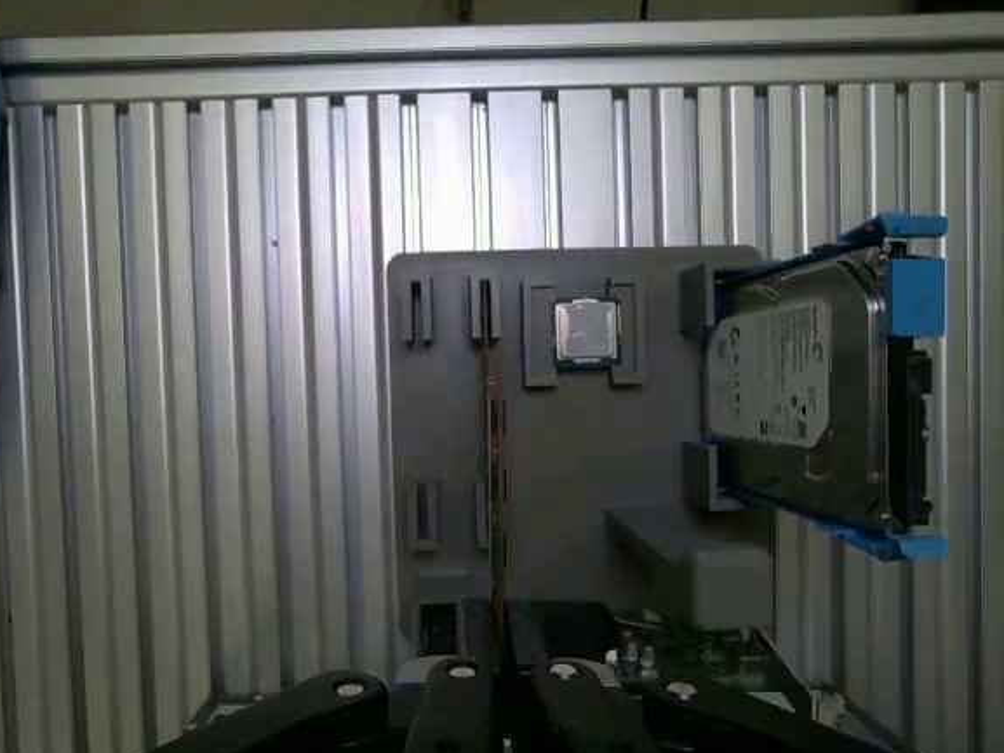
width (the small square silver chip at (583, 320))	3 cm
